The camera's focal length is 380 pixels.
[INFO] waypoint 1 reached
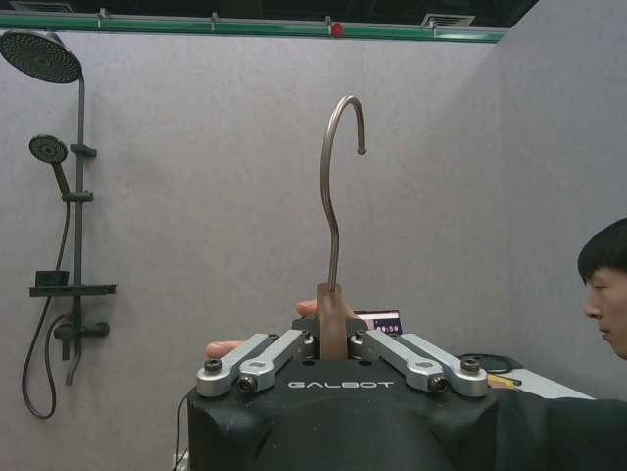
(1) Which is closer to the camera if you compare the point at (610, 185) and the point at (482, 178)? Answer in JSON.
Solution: {"value": "point at (610, 185)"}
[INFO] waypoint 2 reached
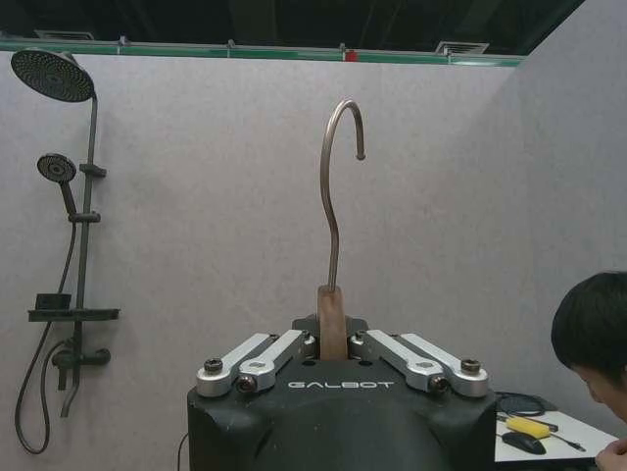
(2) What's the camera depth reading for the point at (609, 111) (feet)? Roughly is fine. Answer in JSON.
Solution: {"value_ft": 4}
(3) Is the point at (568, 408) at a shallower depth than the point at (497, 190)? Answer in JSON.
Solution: {"value": true}
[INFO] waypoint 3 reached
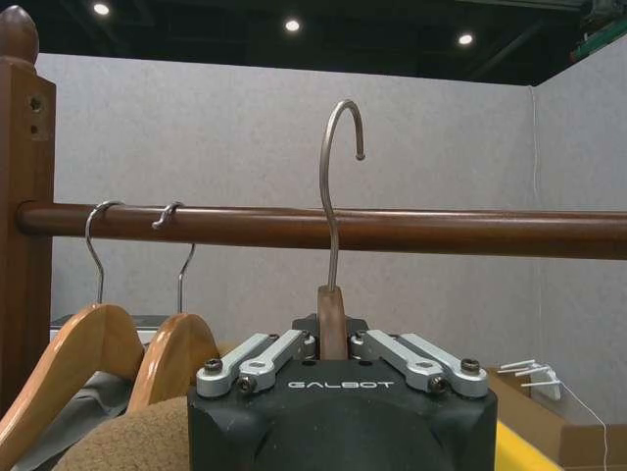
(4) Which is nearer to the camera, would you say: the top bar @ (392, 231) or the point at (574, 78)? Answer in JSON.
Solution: {"value": "top bar @ (392, 231)"}
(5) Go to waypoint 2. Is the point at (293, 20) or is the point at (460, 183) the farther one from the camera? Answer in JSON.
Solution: {"value": "point at (293, 20)"}
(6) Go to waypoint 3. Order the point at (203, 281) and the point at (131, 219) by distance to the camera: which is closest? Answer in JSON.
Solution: {"value": "point at (131, 219)"}
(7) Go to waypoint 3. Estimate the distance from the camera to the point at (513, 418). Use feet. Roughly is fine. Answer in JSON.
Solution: {"value_ft": 5}
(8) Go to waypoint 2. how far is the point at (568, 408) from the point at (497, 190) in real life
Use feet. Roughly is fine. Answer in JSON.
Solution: {"value_ft": 3}
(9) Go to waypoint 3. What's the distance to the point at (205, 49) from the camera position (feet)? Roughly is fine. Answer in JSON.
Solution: {"value_ft": 15}
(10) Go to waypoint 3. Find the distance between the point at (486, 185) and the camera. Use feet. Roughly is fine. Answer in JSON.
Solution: {"value_ft": 6}
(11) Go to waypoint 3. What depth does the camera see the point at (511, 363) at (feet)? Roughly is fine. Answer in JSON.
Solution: {"value_ft": 6}
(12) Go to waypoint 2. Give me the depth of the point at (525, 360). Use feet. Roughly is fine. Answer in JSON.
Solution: {"value_ft": 5}
